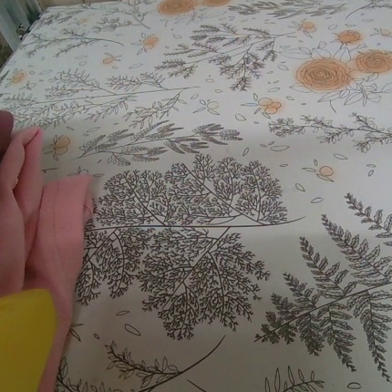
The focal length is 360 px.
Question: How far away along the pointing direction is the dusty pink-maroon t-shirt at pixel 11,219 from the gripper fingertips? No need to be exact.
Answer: 0.06 m.

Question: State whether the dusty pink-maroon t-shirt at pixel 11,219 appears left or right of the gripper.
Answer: Left.

